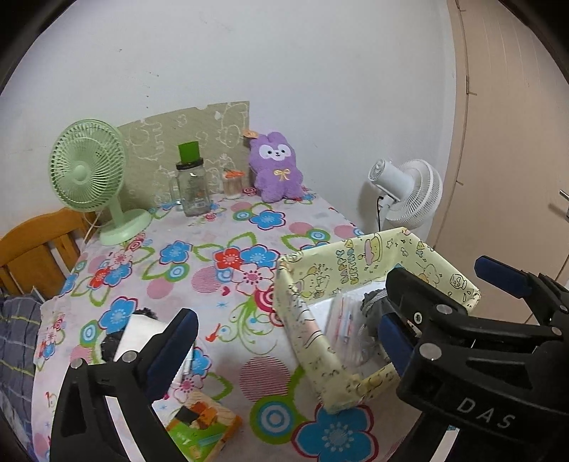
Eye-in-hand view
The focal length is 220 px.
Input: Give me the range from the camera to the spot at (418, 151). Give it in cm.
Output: 84.1 centimetres
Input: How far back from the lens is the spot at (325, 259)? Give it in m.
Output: 0.249 metres
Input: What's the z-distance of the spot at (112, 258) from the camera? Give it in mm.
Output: 389 millimetres
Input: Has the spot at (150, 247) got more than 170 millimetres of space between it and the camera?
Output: yes
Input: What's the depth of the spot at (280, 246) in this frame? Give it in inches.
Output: 16.5 inches
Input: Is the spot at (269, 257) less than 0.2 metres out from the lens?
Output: no
